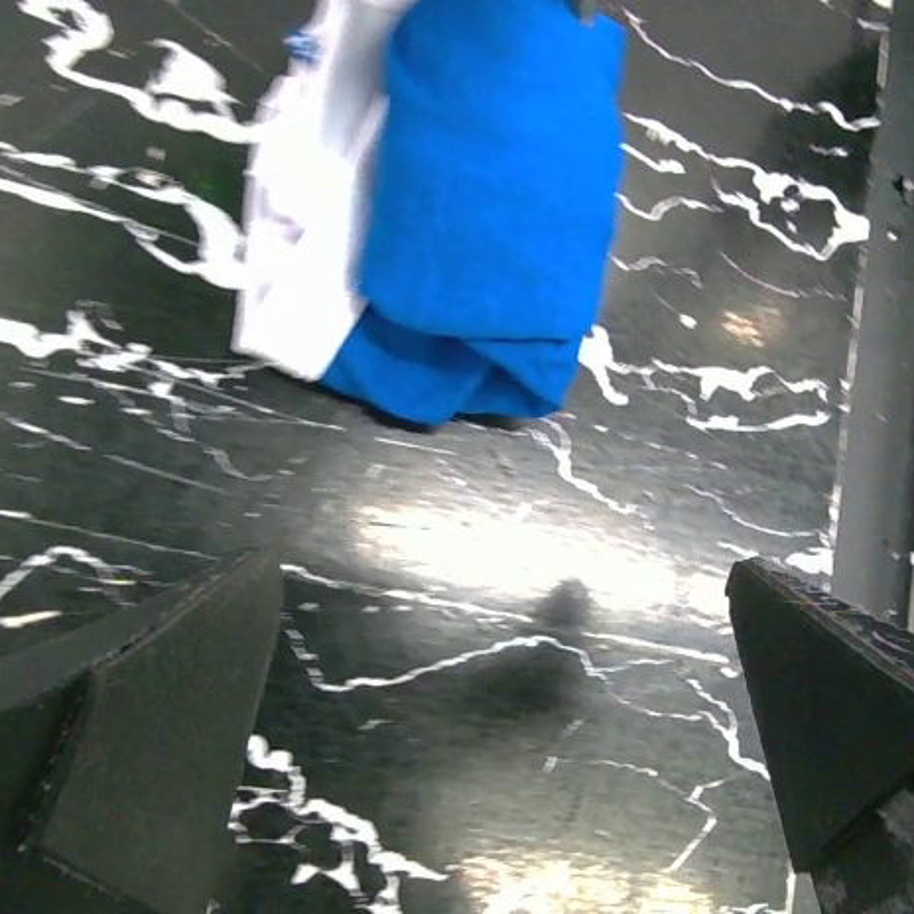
Measured from the fingertips, the blue fabric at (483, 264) is 3 inches away.
